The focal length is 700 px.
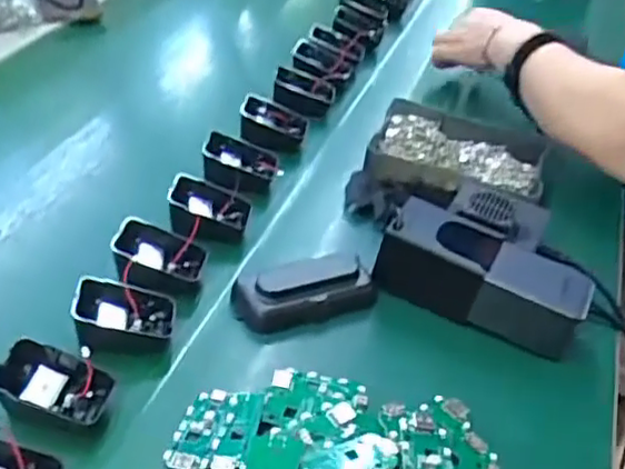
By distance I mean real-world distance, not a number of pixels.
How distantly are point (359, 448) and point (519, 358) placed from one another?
0.573 feet

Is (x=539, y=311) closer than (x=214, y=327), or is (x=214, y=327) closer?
(x=539, y=311)

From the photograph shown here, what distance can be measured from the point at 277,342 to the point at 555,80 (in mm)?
389

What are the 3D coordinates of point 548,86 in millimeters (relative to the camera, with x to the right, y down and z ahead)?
(229, -142, 696)

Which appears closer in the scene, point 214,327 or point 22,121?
point 214,327

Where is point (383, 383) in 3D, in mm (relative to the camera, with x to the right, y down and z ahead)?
(54, 116, 533)

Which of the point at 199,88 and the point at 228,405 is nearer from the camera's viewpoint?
the point at 228,405

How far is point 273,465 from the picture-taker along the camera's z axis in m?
0.401

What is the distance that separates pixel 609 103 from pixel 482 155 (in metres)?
0.143

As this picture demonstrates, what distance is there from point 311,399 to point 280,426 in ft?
0.095

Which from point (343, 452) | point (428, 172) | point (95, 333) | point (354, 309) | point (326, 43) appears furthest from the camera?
point (326, 43)

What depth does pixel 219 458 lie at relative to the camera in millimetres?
406

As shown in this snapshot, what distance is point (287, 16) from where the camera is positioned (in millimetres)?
1448

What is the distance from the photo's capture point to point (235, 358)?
591mm

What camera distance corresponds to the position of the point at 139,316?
49.8 centimetres

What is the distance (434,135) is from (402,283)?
22.5 cm

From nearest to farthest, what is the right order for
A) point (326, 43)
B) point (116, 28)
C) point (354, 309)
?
point (354, 309) → point (326, 43) → point (116, 28)

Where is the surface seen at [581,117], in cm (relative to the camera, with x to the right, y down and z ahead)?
(27.4, -11.8, 73.1)

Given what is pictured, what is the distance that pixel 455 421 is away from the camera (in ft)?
1.458

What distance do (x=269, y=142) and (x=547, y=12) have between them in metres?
0.725

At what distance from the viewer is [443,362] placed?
0.528 meters

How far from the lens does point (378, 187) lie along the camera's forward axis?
24.80 inches

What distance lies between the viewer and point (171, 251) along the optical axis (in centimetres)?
56.0
